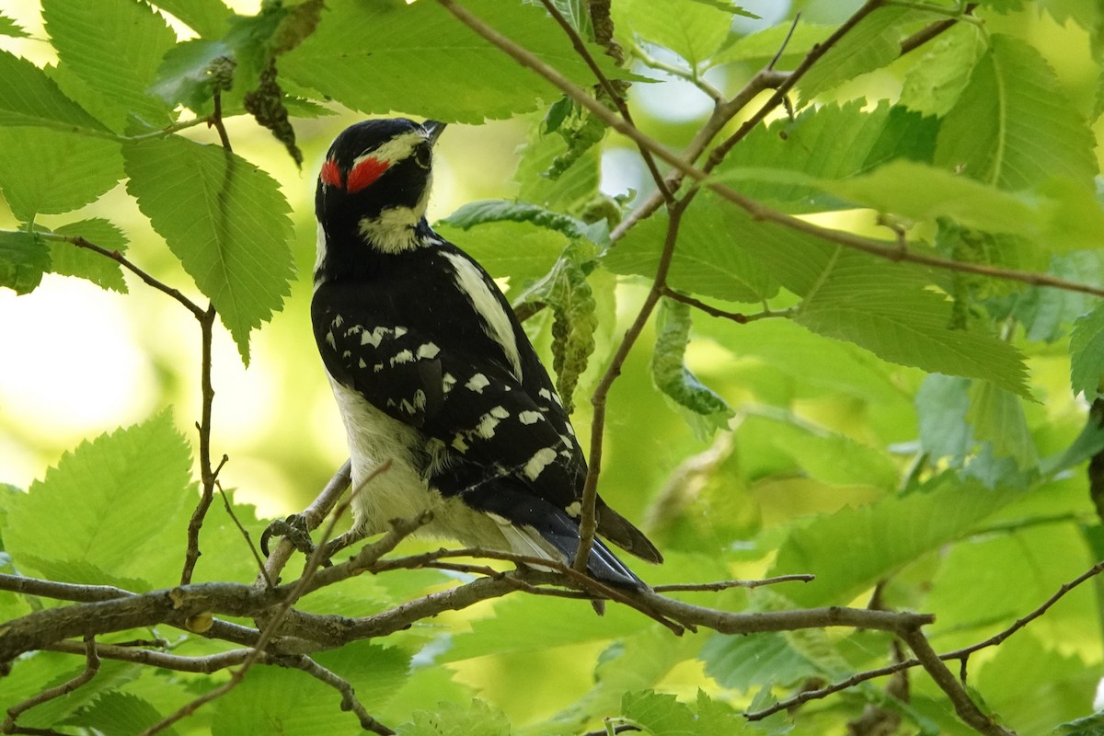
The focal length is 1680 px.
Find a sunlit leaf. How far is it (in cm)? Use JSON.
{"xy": [879, 540], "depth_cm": 52.1}
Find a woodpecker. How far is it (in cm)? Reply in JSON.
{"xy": [440, 370], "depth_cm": 54.4}
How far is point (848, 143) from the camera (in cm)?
45.0
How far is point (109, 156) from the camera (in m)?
0.427
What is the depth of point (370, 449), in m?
0.552
